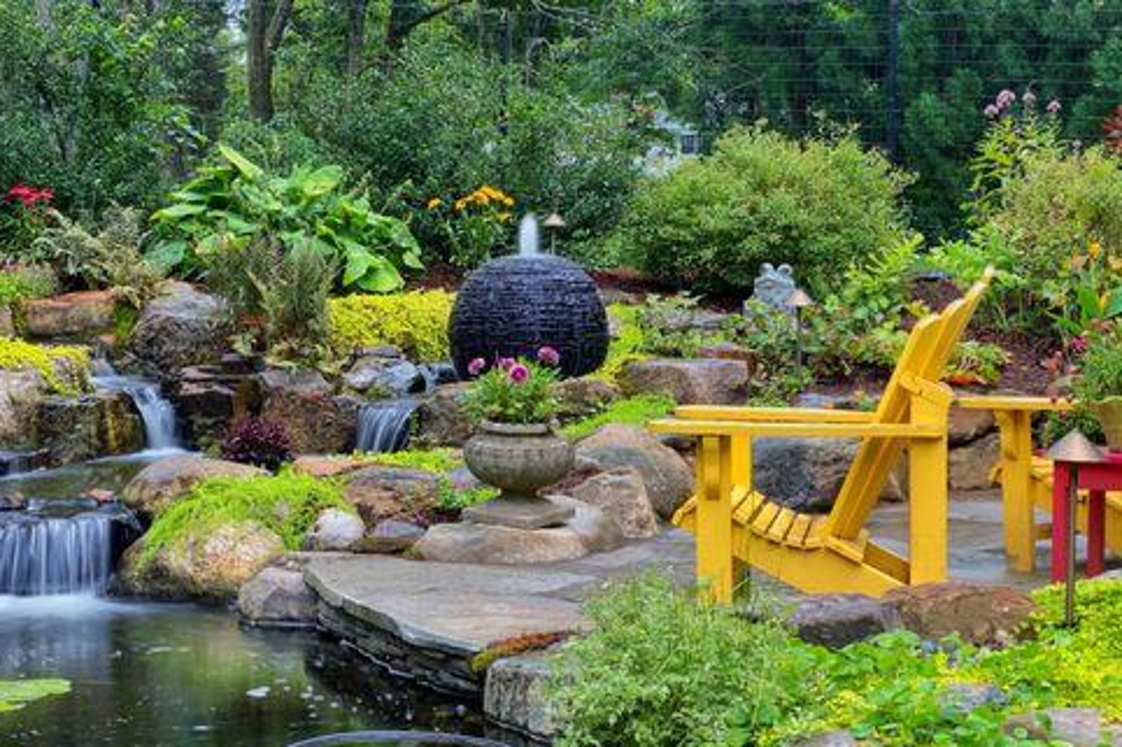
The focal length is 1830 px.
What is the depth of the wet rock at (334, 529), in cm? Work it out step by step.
Edges: (306, 535), (364, 534)
True size ≈ 27.8 cm
Apparent size = sqrt((364 - 306)^2 + (535 - 534)^2) = 58 px
Distance from the camera = focal length * true size / apparent size = 1830 * 27.8 / 58 = 877.1 cm
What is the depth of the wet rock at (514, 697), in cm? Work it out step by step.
Edges: (535, 653), (535, 740)
True size ≈ 29.5 cm
Apparent size = 740 - 653 = 87 px
Distance from the camera = focal length * true size / apparent size = 1830 * 29.5 / 87 = 620.5 cm
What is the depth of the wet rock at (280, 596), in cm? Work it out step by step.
Edges: (235, 601), (315, 601)
True size ≈ 35.8 cm
Apparent size = 315 - 235 = 80 px
Distance from the camera = focal length * true size / apparent size = 1830 * 35.8 / 80 = 818.9 cm
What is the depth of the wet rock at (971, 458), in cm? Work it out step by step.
Edges: (987, 434), (987, 489)
True size ≈ 31.1 cm
Apparent size = 489 - 434 = 55 px
Distance from the camera = focal length * true size / apparent size = 1830 * 31.1 / 55 = 1034.8 cm
